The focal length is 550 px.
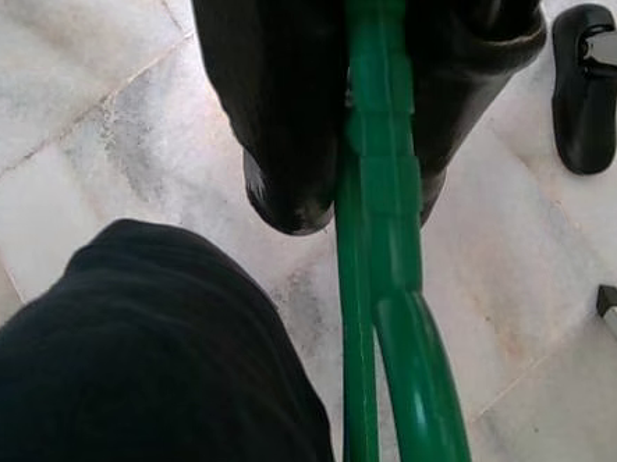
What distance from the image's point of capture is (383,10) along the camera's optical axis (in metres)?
0.060

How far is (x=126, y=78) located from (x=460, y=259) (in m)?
0.434

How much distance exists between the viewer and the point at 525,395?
647 millimetres

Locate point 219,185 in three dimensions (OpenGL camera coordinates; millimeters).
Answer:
(-100, 51, -631)

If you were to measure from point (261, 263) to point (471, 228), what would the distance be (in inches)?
9.73

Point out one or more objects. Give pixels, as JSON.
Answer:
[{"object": "black garment", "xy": [107, 404]}, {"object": "green hanger", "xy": [392, 347]}]

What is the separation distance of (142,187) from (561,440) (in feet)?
1.884

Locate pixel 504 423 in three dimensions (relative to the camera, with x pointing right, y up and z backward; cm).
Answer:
(23.3, -22.9, -64.7)

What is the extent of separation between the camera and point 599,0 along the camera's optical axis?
64.1 cm

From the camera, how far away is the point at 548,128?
25.33 inches

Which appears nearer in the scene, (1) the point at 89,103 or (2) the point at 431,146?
(2) the point at 431,146

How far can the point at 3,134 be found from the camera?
0.623m

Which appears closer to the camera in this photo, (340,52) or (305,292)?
(340,52)

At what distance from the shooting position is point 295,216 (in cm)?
10.0

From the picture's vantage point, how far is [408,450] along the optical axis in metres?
0.060

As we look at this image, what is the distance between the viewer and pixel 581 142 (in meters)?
0.626

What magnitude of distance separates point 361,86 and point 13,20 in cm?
69.1

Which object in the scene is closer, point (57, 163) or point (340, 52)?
point (340, 52)
